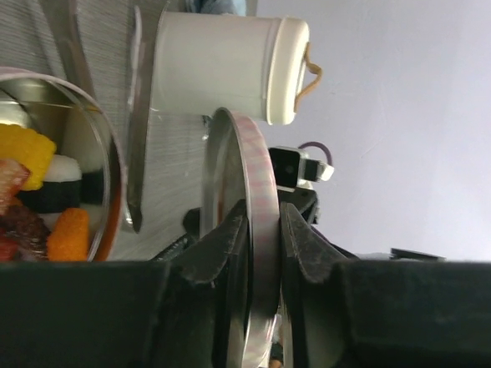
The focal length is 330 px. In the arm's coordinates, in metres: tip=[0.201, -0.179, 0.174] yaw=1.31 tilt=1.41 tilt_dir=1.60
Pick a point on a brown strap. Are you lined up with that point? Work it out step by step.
Brown strap: at (314, 69)
Going straight down, the gripper lands at: (27, 177)
Offset right in the picture ≈ 0.227 m
Offset up in the picture ≈ -0.007 m (as if seen from straight overhead; perspective puts the point's pixel above the landing spot)
Picture right, in the arm's axes = (cos(yaw), sin(yaw)) = (cos(1.31), sin(1.31)) = (0.258, 0.966)
Picture up, in the arm's axes = (-sin(yaw), cos(yaw)) = (-0.966, 0.258)
Move = offset right · picture right + offset up · picture up = 0.227 · (0.258, 0.966) + (-0.007) · (-0.966, 0.258) = (0.065, 0.217) m
New position = tip + move = (0.201, -0.179) + (0.065, 0.217) = (0.266, 0.038) m
Length of the move = √(0.065² + 0.217²) = 0.227 m
Lined up (within 0.02 m)? 0.227 ≥ 0.02, so no
